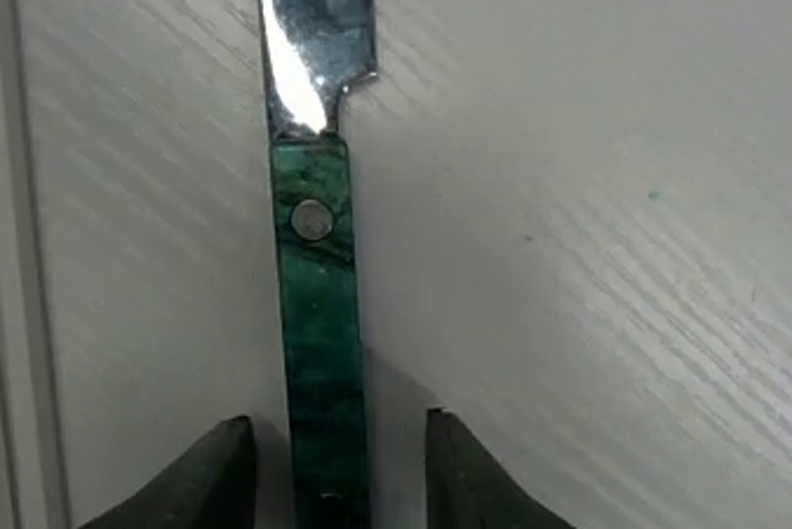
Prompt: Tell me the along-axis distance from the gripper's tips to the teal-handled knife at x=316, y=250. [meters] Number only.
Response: 0.019

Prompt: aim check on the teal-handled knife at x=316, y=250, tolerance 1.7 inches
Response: yes

